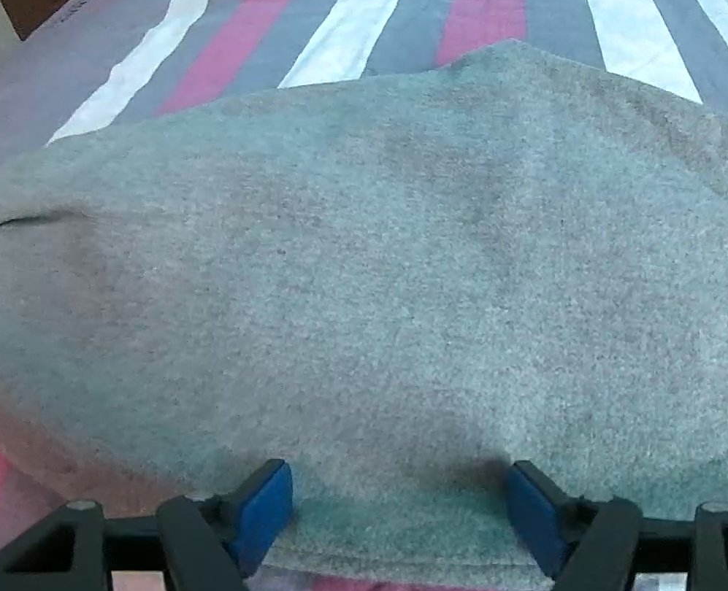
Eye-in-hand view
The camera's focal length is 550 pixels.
Q1. Quick one: depth of the point @ (385, 289) in millimetres?
A1. 192

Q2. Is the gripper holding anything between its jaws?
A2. No, its jaws are open.

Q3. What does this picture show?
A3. A gray piece of fabric is spread over a cloth with gray, white and pink stripes, with two black gripper jaws with blue pads at the bottom of the view.

Q4. Tell me the distance from the camera to the point at (49, 57). Report lengths in millimetres.
A4. 528

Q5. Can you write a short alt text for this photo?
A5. A gripper's two jaws over a piece of gray fabric lying on a striped cloth.

